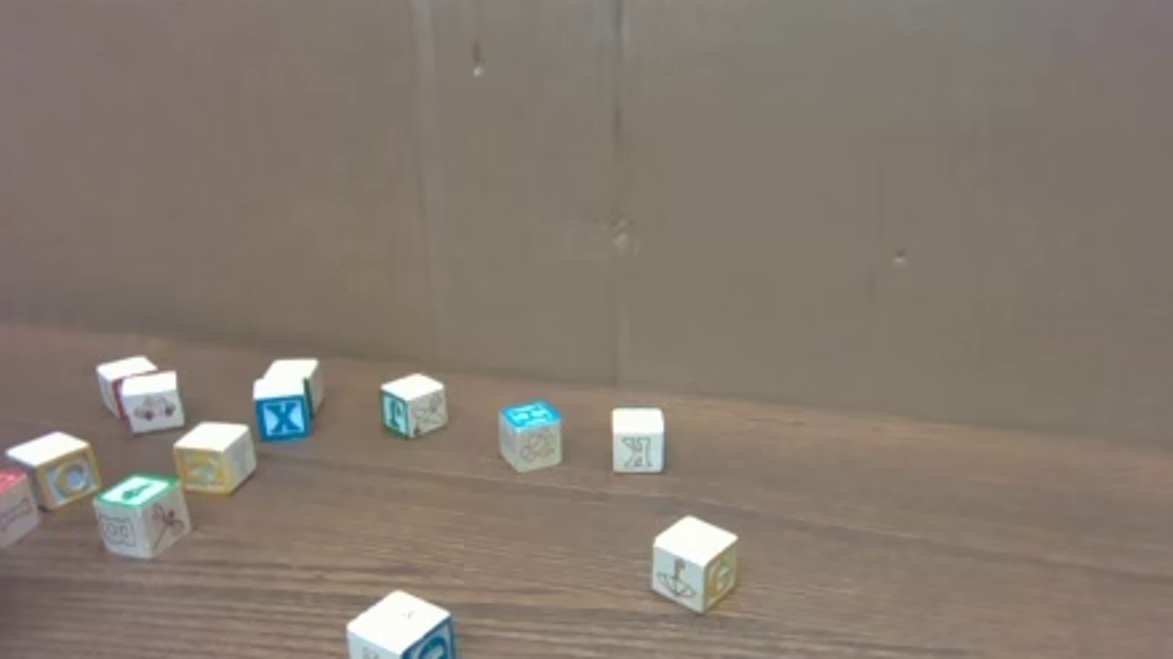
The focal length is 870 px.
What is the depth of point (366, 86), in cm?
60.6
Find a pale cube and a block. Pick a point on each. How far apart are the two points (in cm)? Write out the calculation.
Pale cube: at (139, 513), depth ≈ 42.3 cm
Block: at (401, 644), depth ≈ 33.9 cm
Gap across the image ≈ 16.1 cm
Depth gap = 42.3 − 33.9 = 8.4 cm
Distance = √(gap across the image² + depth gap²) = √(16.1² + 8.4²) = 18.2 cm
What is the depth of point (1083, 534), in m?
0.480
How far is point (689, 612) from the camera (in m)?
0.408
